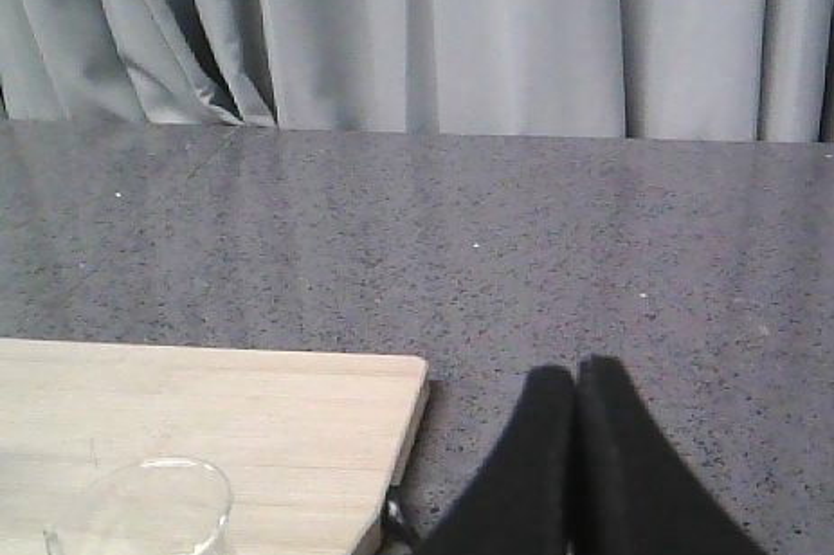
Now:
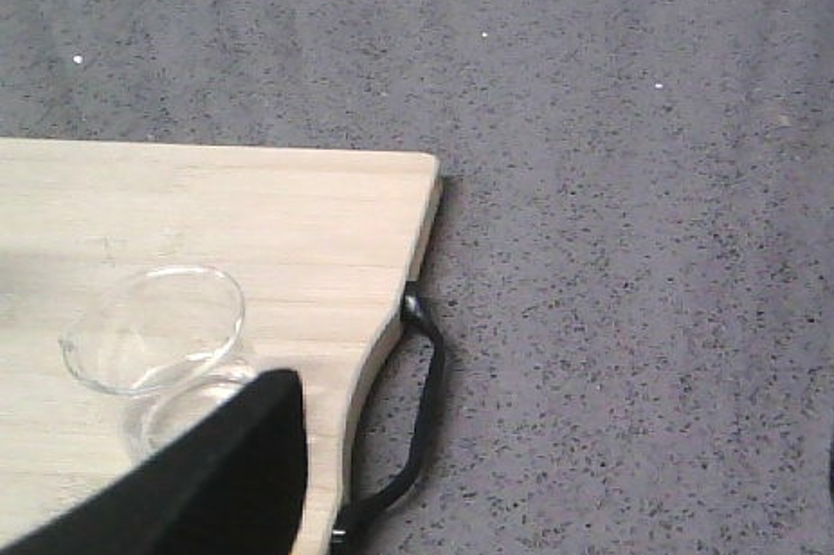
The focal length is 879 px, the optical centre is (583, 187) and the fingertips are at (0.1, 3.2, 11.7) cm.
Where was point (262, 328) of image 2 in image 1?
[241, 531]
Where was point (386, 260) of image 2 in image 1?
[370, 463]
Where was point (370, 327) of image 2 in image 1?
[350, 531]
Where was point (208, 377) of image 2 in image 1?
out of view
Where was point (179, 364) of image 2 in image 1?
out of view
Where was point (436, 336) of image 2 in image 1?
[416, 543]
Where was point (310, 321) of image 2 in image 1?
[291, 524]
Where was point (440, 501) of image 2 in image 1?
out of view
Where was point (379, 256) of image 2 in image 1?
[363, 459]
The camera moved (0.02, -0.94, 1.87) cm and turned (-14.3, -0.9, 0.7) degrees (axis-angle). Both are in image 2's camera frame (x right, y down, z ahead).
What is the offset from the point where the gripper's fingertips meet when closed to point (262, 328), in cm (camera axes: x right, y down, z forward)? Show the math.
In image 1: (241, 531)
Lens distortion: small, but the point shifts too little to triangulate reliably
Estimated depth ≈ 33.6 cm
Right of the camera = (x − centre x) × depth / focal length = (262 − 583) × 33.6 / 879 = -12.3 cm
Down from the camera = (y − centre y) × depth / focal length = (328 − 187) × 33.6 / 879 = 5.4 cm
Offset = (right, down, depth) − fingertips = (-12.3, 5.4, 33.6) − (0.1, 3.2, 11.7) = (-12.4, 2.2, 21.9) cm
Between the fingers? no
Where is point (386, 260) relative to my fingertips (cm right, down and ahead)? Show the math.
In image 1: (370, 463)
Lens distortion: small, but the point shifts too little to triangulate reliably
Estimated depth ≈ 36.4 cm
Right of the camera = (x − centre x) × depth / focal length = (386 − 583) × 36.4 / 879 = -8.2 cm
Down from the camera = (y − centre y) × depth / focal length = (260 − 187) × 36.4 / 879 = 3.0 cm
Offset = (right, down, depth) − fingertips = (-8.2, 3.0, 36.4) − (0.1, 3.2, 11.7) = (-8.3, -0.2, 24.7) cm
Between the fingers? no
